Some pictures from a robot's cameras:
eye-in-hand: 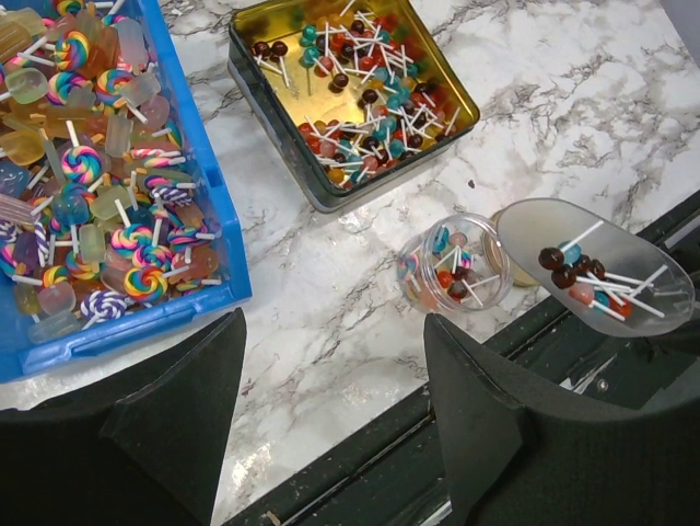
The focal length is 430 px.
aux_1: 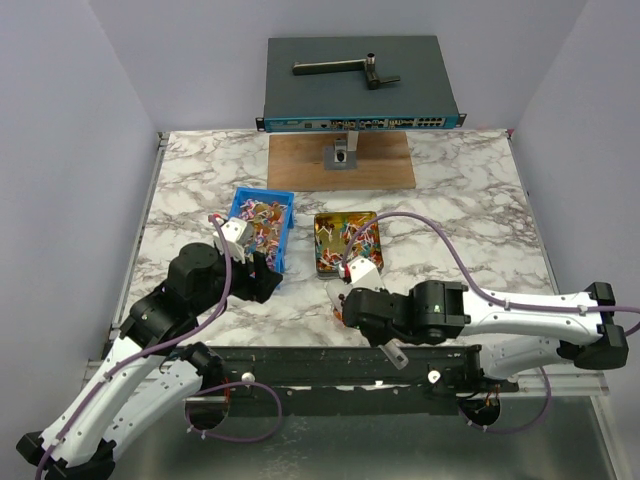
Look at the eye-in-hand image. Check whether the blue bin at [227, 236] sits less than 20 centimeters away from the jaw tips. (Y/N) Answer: Y.
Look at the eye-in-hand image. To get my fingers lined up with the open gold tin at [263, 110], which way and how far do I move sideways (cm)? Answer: About 7.0 centimeters to the left, I think.
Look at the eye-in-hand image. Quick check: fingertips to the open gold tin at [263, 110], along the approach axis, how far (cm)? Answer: 25.6 centimeters in the pointing direction.
